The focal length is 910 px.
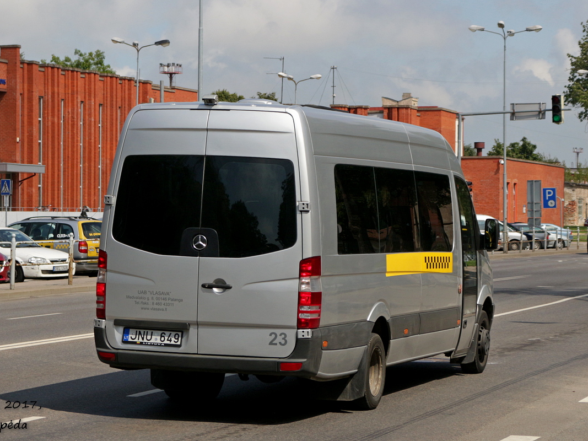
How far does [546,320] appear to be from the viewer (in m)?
16.1

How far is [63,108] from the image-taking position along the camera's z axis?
62876 mm

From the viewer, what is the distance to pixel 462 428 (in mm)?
7260

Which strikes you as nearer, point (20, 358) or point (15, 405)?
point (15, 405)

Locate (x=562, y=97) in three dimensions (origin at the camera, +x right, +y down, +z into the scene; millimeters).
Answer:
(10508, -4801, 35490)

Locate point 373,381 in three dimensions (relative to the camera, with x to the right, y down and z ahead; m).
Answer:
(0.69, 1.39, 7.86)

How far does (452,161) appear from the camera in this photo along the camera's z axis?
9970 millimetres

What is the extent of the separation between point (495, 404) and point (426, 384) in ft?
4.14

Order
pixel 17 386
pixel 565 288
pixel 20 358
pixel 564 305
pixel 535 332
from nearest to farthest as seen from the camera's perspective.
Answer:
pixel 17 386, pixel 20 358, pixel 535 332, pixel 564 305, pixel 565 288

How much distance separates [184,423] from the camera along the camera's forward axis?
23.9ft

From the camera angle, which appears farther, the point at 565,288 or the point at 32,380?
the point at 565,288

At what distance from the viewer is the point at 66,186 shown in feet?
207

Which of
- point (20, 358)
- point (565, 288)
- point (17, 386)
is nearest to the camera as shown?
point (17, 386)

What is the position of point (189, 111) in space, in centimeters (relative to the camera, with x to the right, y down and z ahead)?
(-87, -90, 751)

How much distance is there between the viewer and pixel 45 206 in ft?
192

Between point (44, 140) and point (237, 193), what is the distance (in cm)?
5695

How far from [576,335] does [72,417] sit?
29.4 feet

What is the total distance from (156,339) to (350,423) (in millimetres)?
1706

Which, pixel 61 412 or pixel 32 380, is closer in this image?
pixel 61 412

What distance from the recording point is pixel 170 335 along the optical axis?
23.8 feet

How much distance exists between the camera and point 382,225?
812 cm

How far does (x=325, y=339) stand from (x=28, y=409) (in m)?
2.67

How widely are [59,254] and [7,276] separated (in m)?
1.61
